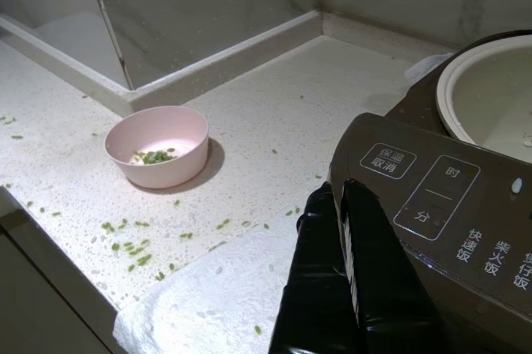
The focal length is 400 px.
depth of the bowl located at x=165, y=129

504 millimeters

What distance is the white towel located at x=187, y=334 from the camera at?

323 millimeters

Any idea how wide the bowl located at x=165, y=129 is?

119 millimeters

